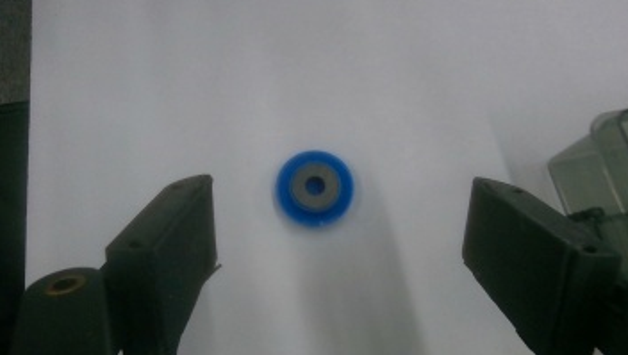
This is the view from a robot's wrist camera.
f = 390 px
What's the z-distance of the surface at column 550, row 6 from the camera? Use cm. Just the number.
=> 17.5
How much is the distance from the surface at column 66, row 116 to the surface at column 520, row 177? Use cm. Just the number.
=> 18.7
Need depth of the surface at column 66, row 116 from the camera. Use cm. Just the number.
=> 16.1
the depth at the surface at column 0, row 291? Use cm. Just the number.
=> 21.8
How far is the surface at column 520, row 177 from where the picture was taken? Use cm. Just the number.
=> 15.2
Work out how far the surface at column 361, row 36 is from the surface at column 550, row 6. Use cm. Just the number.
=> 8.7
